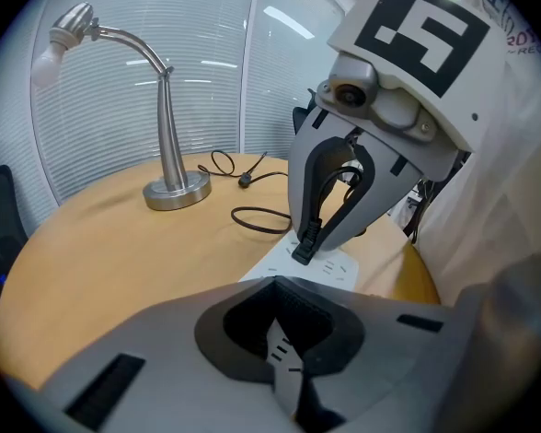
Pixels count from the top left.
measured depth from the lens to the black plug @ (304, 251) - 12.6 centimetres
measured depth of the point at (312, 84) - 85.2 centimetres
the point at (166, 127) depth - 18.5 centimetres
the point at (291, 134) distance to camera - 102.4 centimetres
